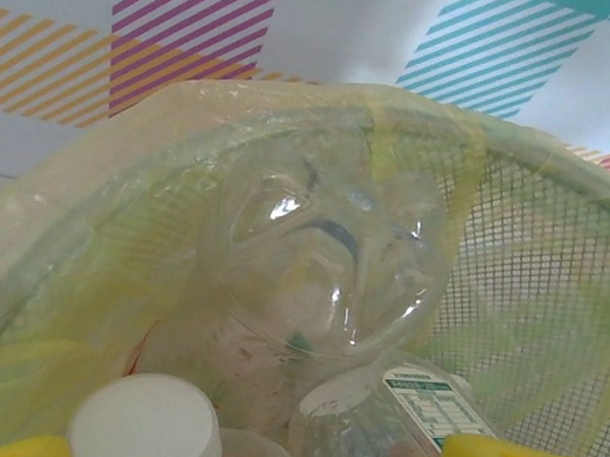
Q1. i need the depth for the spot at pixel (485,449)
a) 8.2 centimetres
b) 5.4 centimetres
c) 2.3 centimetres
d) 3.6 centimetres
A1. a

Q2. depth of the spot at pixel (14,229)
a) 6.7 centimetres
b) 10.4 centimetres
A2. b

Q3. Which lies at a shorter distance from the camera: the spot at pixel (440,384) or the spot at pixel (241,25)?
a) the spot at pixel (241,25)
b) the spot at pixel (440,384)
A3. b

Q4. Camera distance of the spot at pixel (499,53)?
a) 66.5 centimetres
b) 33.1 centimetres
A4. b

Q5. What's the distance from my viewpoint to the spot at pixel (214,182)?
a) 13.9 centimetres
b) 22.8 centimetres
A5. a

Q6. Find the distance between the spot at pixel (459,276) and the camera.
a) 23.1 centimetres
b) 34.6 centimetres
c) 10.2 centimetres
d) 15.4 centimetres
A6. a

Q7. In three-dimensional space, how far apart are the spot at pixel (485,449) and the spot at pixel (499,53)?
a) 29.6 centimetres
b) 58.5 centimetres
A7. a

